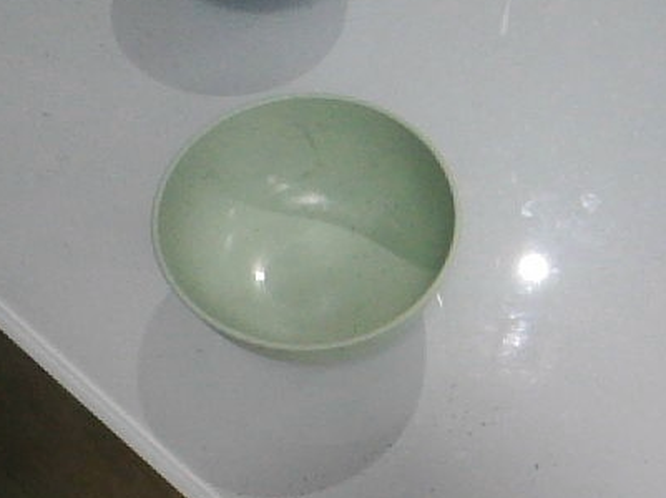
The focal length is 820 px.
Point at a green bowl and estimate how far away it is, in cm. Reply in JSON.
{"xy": [304, 224], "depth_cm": 42.7}
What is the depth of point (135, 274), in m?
0.411
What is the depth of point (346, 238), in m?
0.425
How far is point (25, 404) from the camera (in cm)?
114.1
